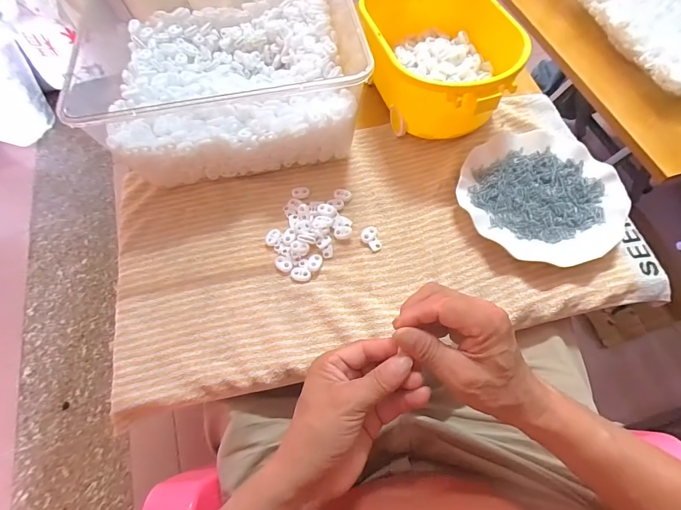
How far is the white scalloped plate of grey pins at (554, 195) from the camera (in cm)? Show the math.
Edges: (455, 197), (629, 197)
Actual size ≈ 20.8 cm
Size in the image = 629 − 455 = 174 px
Focal length ≈ 350 px
Distance from the camera = focal length × actual size ÷ size in the image = 350 × 20.8 ÷ 174 = 41.8 cm
